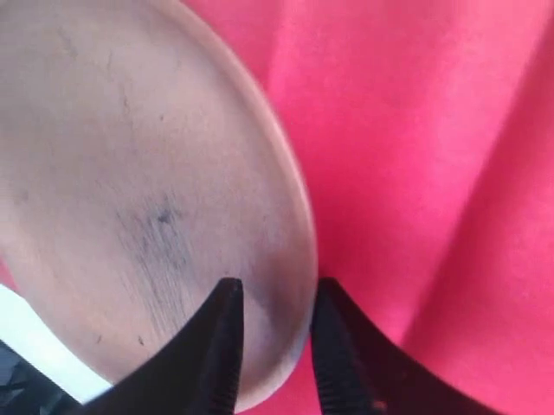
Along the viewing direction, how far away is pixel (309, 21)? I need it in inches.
3.9 in

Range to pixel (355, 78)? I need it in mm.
99 mm

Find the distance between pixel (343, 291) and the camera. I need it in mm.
107 mm

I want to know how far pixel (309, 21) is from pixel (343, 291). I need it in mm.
66 mm

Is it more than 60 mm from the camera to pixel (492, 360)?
yes

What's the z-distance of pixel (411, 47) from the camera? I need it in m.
0.092 m

